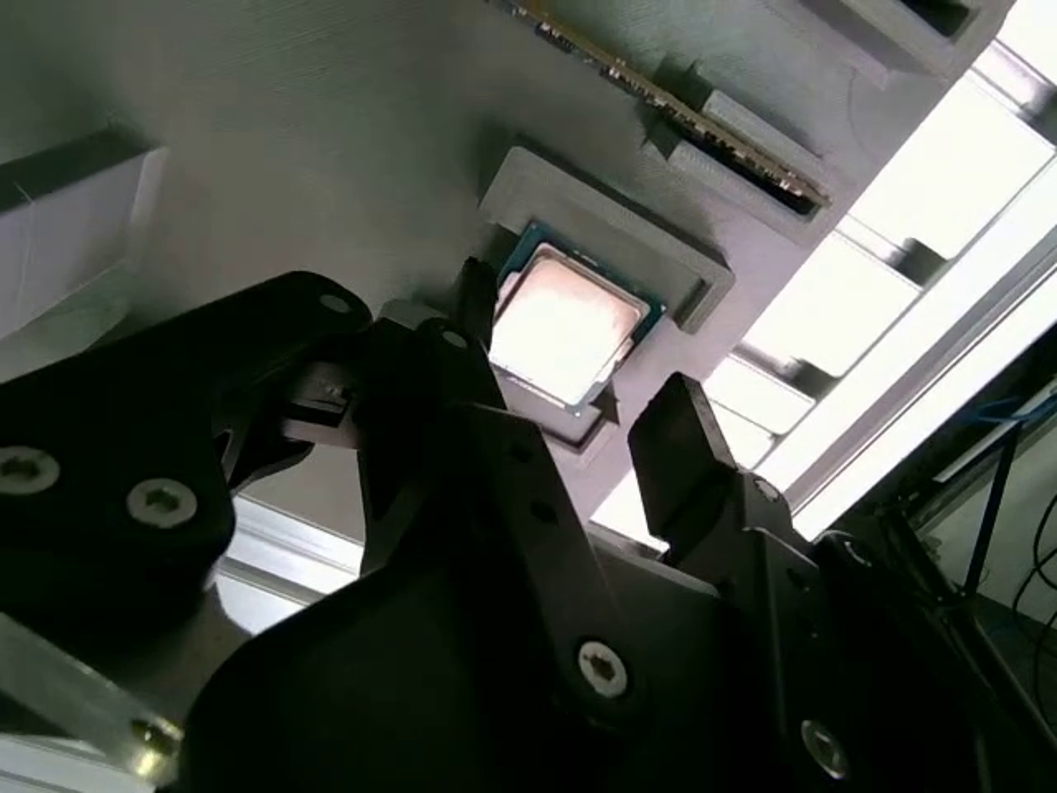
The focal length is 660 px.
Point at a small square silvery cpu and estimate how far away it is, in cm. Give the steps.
Pixel: (570, 321)
Endpoints: (520, 384), (599, 264)
Span in the image = √((599 - 520)² + (384 - 264)²) = 144 px
Physical span ≈ 3.5 cm
Distance from the camera = focal length · physical span / span in the image = 660 · 3.5 / 144 = 16.0 cm
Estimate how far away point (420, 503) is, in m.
0.096
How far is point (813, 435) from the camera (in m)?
0.194
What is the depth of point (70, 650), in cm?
5.9
